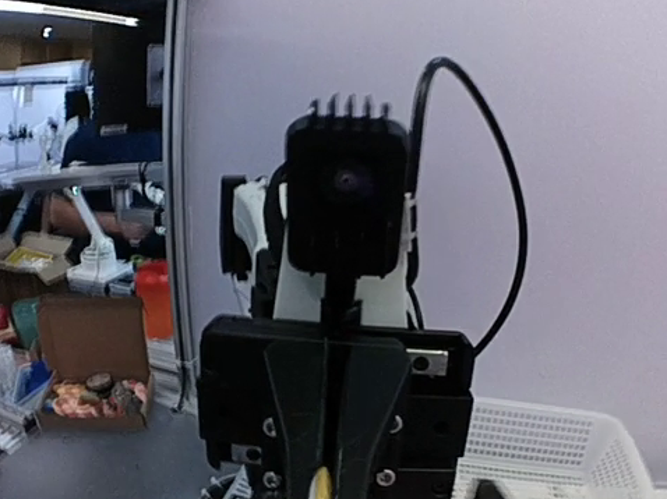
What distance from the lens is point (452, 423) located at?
0.167 meters

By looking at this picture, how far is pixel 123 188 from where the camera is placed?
90.9cm

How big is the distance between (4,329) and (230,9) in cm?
225.2

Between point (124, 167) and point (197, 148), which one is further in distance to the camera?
point (124, 167)

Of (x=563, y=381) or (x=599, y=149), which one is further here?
(x=563, y=381)

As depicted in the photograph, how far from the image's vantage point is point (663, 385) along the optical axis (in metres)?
0.623

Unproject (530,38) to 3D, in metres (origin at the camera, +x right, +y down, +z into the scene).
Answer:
(0.252, -0.278, 0.549)

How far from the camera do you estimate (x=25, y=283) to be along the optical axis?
2334 mm

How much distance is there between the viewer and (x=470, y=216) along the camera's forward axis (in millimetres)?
637

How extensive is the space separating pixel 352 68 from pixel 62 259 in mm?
2413

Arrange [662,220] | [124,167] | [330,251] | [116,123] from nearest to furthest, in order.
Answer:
[330,251]
[662,220]
[116,123]
[124,167]

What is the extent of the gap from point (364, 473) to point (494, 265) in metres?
0.580

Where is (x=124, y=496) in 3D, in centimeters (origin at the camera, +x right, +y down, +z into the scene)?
(-29.8, 34.2, 57.1)

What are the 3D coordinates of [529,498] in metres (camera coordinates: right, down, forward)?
(0.291, 0.372, 0.611)

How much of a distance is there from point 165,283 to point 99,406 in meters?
0.312

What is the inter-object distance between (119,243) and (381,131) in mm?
1299

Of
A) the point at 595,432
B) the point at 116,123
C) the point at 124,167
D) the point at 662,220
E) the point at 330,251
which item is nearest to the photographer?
the point at 330,251

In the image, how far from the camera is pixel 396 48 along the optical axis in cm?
59.8

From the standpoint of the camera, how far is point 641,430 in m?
0.653

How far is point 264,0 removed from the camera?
0.622m

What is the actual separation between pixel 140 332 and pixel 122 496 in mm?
306

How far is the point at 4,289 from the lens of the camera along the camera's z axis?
2380 mm

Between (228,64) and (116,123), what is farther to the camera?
(116,123)
